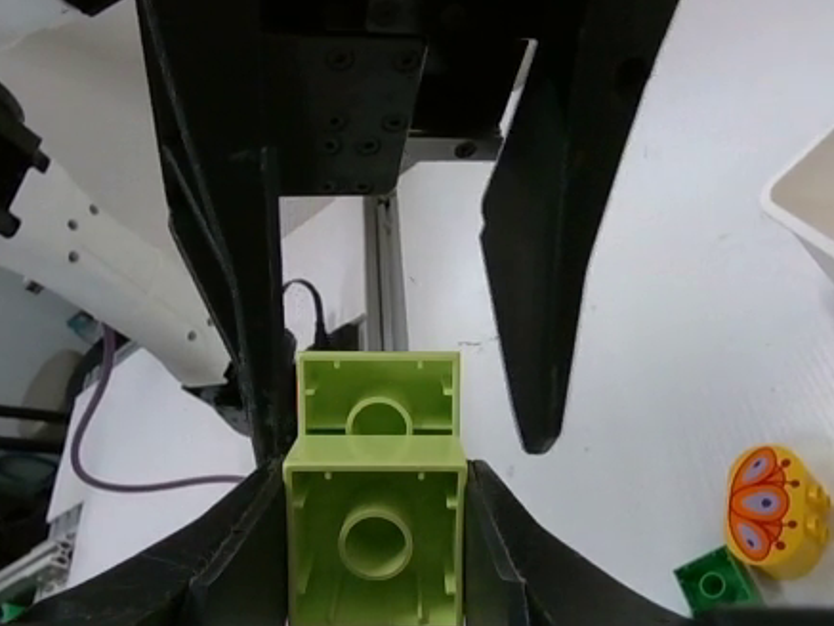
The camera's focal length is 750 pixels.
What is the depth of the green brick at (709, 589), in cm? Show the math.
Actual size ≈ 3.4 cm
Endpoints: (688, 599), (747, 572)
Apparent size = √((747 - 688)² + (599 - 572)²) = 65 px
Depth = focal length × actual size / apparent size = 750 × 3.4 / 65 = 39.2 cm
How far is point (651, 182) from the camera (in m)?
0.56
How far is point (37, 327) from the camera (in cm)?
243.8
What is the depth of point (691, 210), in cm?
52.3
